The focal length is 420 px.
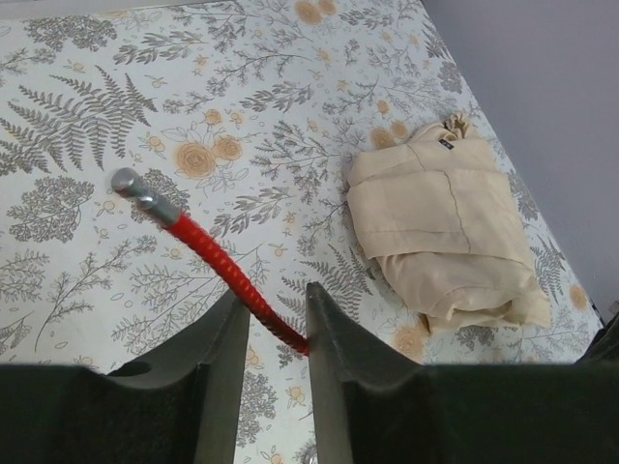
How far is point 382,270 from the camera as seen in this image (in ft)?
1.63

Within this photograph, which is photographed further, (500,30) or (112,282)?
(500,30)

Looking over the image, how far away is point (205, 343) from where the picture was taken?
87mm

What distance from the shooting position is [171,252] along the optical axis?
381mm

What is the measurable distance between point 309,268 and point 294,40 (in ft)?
0.99

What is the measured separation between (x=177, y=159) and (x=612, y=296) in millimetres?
750

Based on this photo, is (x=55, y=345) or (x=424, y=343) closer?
(x=55, y=345)

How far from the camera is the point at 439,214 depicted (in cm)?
48.6

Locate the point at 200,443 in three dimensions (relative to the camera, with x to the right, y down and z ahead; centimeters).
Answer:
(-1.7, 3.2, 6.1)

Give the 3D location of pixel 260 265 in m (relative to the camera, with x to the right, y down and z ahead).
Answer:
(-0.050, 0.034, 0.422)

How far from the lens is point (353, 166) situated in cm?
49.4

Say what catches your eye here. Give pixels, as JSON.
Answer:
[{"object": "red cable", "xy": [231, 275]}]

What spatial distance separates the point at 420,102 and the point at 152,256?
454mm

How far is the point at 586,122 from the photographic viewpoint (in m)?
0.66

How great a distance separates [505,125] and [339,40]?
345 millimetres

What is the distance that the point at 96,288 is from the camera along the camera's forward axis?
1.112 ft

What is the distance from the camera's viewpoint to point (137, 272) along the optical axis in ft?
1.18

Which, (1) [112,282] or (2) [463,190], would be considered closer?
(1) [112,282]
